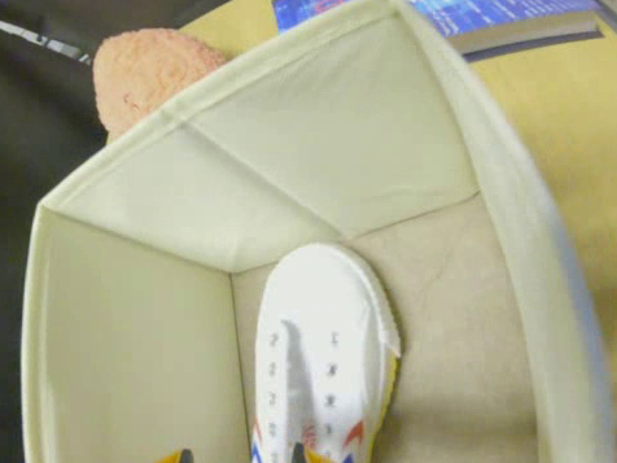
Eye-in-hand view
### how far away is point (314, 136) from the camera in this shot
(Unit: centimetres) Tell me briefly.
Measured from the camera, point (314, 136) is 16.8 centimetres away.

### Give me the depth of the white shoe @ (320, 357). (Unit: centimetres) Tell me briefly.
Seen from the camera, the white shoe @ (320, 357) lies at a depth of 21.7 centimetres.

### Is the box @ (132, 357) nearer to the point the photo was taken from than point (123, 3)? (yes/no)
yes

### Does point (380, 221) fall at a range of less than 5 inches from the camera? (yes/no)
no

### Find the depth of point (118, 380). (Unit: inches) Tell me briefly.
The distance from the camera to point (118, 380) is 6.7 inches.

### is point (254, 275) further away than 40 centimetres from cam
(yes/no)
no

